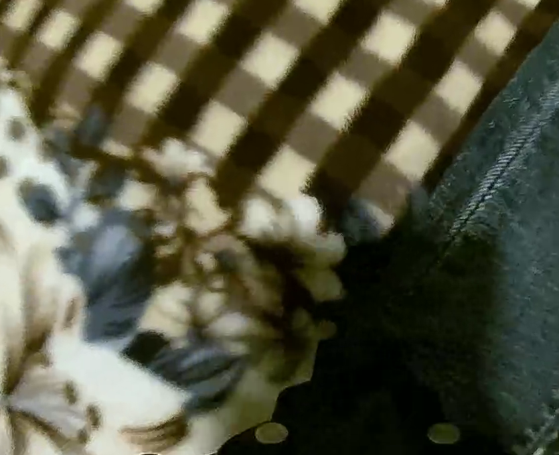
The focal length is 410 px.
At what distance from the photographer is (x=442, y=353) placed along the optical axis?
0.113m

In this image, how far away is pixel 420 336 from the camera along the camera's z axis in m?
0.115

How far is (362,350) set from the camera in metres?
0.117

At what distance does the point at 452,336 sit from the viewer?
113 mm

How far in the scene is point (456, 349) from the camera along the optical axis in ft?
0.369

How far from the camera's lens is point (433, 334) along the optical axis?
0.114 meters

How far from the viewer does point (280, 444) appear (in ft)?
0.270
